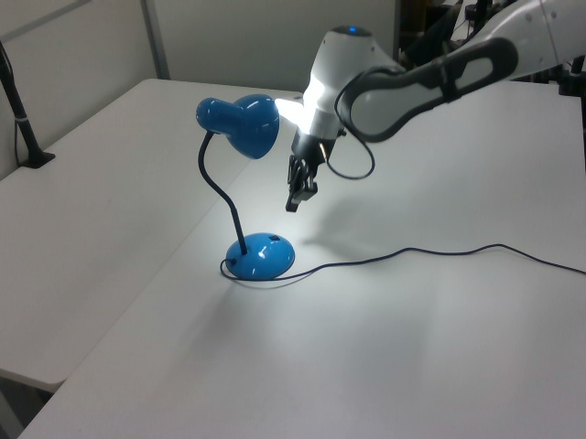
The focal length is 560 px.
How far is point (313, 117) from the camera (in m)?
0.951
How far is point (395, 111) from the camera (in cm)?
82.3
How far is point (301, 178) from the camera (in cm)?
102.7
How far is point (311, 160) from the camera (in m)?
0.998
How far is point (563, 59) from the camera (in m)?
0.799
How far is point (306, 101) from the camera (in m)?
0.959
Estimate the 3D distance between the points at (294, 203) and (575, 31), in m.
0.543
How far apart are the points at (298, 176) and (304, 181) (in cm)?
1.7
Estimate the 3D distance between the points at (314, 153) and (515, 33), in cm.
37.2
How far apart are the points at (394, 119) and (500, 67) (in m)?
0.161
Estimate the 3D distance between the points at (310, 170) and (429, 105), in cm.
26.7
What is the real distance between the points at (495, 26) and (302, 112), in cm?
33.4
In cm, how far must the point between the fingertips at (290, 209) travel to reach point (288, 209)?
1.2
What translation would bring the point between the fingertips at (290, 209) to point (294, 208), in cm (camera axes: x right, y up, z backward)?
0.7, 0.3, 1.7
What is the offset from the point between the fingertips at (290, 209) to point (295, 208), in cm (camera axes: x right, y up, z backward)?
0.9, 0.1, 1.7
